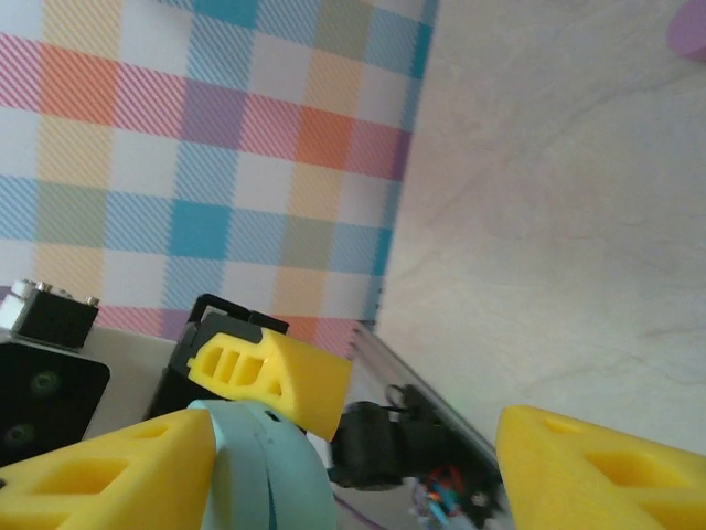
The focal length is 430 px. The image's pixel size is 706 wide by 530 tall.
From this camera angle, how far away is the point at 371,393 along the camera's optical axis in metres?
0.72

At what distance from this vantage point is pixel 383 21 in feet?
2.28

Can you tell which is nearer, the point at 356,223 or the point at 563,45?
the point at 563,45

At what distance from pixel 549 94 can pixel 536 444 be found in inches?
17.16

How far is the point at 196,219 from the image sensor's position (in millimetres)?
667

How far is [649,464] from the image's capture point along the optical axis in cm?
6.8

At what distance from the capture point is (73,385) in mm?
152

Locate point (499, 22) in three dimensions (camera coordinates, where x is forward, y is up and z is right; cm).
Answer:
(50.5, 28.7, 17.8)

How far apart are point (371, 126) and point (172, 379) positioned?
634 millimetres

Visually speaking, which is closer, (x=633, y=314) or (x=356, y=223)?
(x=633, y=314)

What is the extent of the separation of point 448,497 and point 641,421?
0.802 ft

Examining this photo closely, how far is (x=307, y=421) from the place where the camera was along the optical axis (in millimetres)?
117

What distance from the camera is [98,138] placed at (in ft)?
1.96

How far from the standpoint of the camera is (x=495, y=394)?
0.45 meters

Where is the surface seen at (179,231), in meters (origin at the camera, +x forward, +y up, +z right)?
(0.662, 0.054, -0.258)

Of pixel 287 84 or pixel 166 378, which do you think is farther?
pixel 287 84

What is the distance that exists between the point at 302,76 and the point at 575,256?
0.49m

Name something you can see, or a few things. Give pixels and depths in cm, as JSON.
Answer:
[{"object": "pale tabletop", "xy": [552, 221], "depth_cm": 40.7}, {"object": "plaid wall", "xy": [222, 145], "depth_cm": 65.5}, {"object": "light blue case", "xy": [277, 469], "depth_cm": 9.5}]
